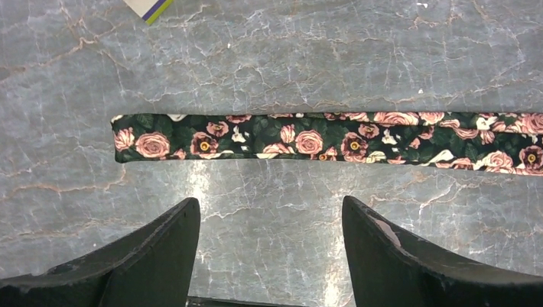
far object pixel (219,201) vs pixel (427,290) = Pixel (219,201).
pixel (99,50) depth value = 283 mm.
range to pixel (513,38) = 296 mm.
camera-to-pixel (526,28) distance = 296 mm.
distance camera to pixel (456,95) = 298 mm.
